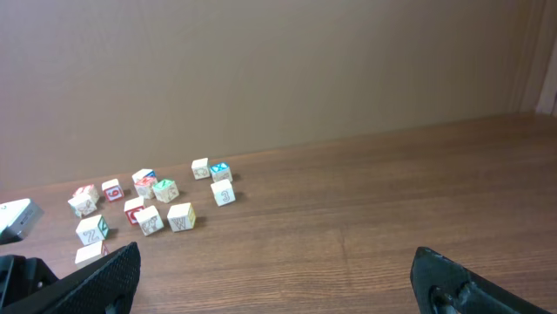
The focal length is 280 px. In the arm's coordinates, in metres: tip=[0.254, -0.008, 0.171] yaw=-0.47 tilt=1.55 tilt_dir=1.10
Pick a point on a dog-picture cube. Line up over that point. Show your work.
Dog-picture cube: at (91, 230)
Going straight down, the gripper lands: below the image
Error right in the image ≈ -0.308 m
Error up in the image ≈ 0.259 m
Image right, in the arm's axes = (cos(yaw), sin(yaw)) = (cos(-0.47), sin(-0.47)) = (0.892, -0.453)
Image up, in the arm's axes = (-sin(yaw), cos(yaw)) = (0.453, 0.892)
Move = error right × image right + error up × image up = -0.308 × (0.892, -0.453) + 0.259 × (0.453, 0.892) = (-0.157, 0.371) m
Target = tip + move = (0.254, -0.008) + (-0.157, 0.371) = (0.097, 0.363) m
Length of the move = √((-0.157)² + 0.371²) = 0.403 m
Lined up before moving (within 0.02 m)? 0.403 ≥ 0.02, so no
